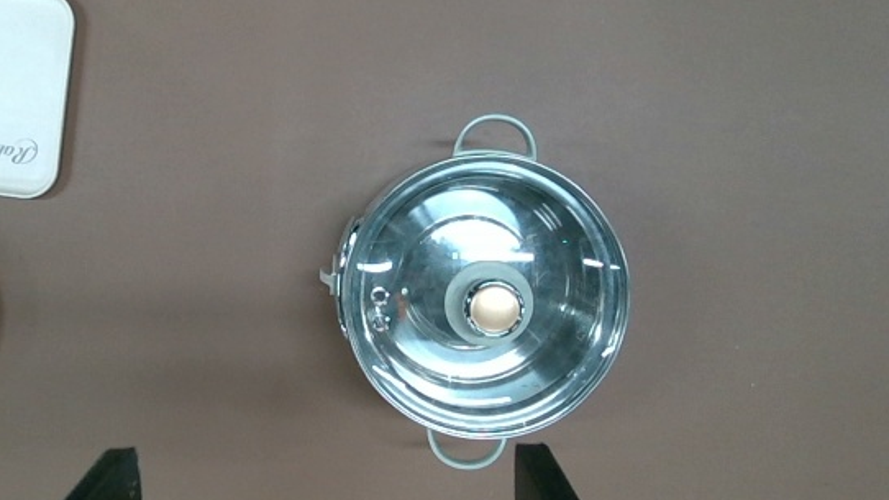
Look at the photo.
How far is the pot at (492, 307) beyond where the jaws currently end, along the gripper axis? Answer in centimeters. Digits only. 32.0
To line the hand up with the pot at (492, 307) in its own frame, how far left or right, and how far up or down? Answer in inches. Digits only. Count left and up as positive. -4.3, -1.6
